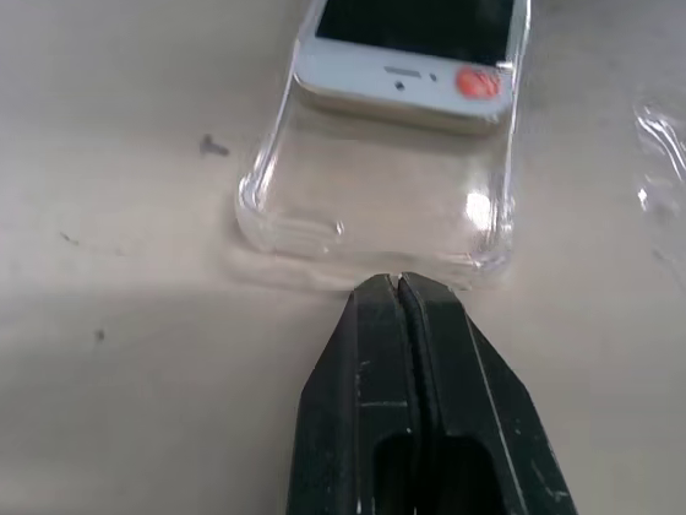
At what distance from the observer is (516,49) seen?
0.125 m

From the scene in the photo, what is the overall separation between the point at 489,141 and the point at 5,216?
0.113 meters

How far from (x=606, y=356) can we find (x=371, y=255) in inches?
2.04

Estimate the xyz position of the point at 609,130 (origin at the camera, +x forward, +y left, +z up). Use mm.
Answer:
(120, -67, 32)

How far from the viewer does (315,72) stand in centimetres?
11.8

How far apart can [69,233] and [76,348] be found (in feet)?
0.090

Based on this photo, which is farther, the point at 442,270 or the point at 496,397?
the point at 442,270

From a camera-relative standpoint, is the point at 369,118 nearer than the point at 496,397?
No

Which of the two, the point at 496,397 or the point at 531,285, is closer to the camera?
the point at 496,397

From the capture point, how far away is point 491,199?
11.0 centimetres

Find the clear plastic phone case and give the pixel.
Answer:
(373, 216)

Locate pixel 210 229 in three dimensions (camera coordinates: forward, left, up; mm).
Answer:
(107, 29, 6)

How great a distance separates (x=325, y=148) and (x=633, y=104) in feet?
0.269

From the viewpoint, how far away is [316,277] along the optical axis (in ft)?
0.335

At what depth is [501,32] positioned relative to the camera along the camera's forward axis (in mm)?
126

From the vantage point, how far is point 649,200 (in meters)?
0.113

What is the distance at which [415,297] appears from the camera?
0.281 feet

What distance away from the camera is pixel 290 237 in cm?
10.6
